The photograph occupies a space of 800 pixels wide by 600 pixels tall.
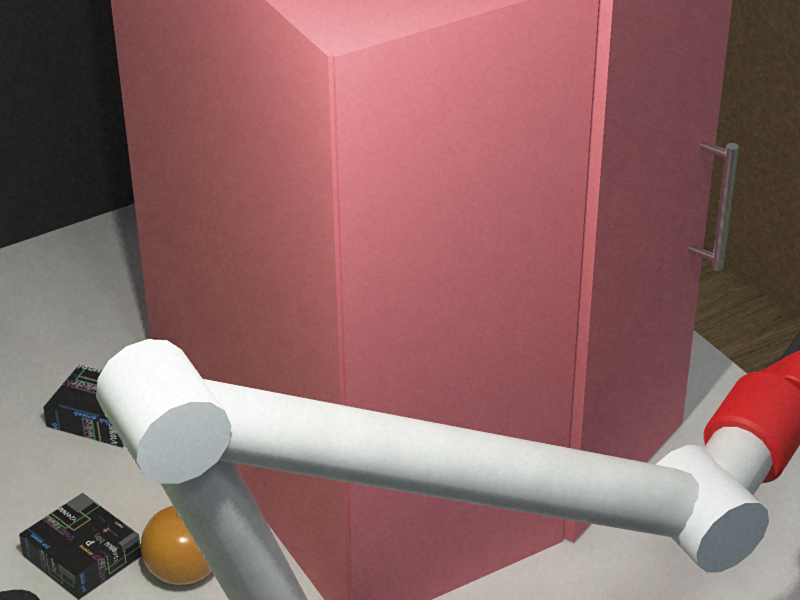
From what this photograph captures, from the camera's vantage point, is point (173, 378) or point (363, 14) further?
point (363, 14)

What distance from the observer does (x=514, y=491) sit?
1328 millimetres

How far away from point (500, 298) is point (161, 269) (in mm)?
438

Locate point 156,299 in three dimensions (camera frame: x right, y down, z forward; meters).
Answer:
(-0.250, -0.001, 1.844)

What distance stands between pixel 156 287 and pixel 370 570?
407 millimetres

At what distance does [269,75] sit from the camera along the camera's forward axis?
1382 mm

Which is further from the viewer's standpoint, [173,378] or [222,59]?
[222,59]

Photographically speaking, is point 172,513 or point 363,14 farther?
point 172,513

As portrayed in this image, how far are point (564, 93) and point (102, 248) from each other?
86.3 cm

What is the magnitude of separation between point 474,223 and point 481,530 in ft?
1.152

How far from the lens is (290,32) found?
4.331 feet

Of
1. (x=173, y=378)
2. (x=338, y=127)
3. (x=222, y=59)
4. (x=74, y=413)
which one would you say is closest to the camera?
(x=173, y=378)

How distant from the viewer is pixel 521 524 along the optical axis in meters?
1.682

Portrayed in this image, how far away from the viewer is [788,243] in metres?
3.320

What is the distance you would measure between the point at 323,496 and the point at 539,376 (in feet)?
0.714

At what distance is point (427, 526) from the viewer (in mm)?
1611

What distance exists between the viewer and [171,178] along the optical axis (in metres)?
1.674

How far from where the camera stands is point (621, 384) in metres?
1.679

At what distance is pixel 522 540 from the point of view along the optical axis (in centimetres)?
169.6

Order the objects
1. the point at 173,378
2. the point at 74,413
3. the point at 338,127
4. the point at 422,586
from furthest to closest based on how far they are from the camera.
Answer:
the point at 74,413 > the point at 422,586 > the point at 338,127 > the point at 173,378

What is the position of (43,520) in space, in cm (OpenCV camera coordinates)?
(-34.0, 21.1, 171.5)

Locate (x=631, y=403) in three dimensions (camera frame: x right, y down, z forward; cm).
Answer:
(22.1, 9.9, 171.9)

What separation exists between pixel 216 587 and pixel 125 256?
549 millimetres
